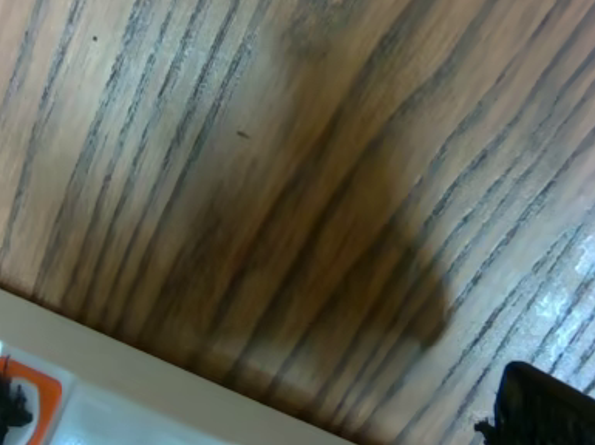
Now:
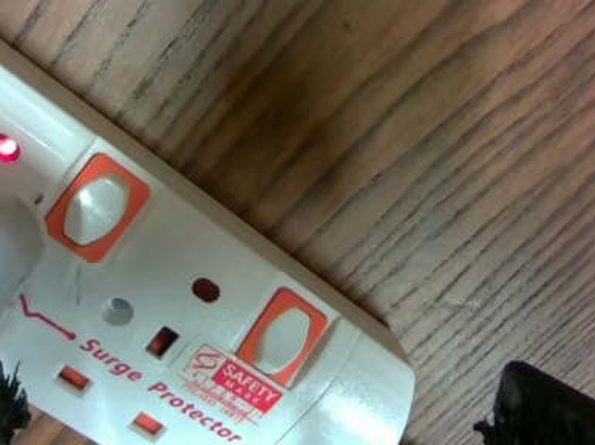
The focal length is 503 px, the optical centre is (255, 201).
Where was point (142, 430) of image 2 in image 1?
out of view
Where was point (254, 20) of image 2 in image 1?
[139, 158]
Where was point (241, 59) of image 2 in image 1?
[139, 202]
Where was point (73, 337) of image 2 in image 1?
out of view
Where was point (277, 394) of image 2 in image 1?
out of view
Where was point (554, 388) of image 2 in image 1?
on the gripper
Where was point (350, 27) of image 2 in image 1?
[246, 135]
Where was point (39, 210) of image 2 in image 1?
out of view
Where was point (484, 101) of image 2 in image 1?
[439, 174]
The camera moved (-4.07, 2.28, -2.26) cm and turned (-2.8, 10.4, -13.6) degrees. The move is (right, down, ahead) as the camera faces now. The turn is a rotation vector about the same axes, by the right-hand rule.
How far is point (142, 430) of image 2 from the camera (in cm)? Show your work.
Match in image 1: out of view, so can't triangulate
Depth by eye ~ 12.7 cm
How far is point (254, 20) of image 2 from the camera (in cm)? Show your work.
Match in image 1: (139, 158)
Lens distortion: small
With the camera's turn undone = (139, 158) rotated by (2.8, -10.4, 13.6) degrees = (55, 91)
Parallax in x = 55 - 254 = -199 px
Pixels from centre = 55 - 255 = -200 px
Depth = (focal length * move right - pixels from centre * move ahead) / parallax = (503 * (-4.07) - (-200) * (-2.26)) / (-199) = (-2047.21 - 452) / (-199) = -2499.21 / (-199) = 12.6 cm
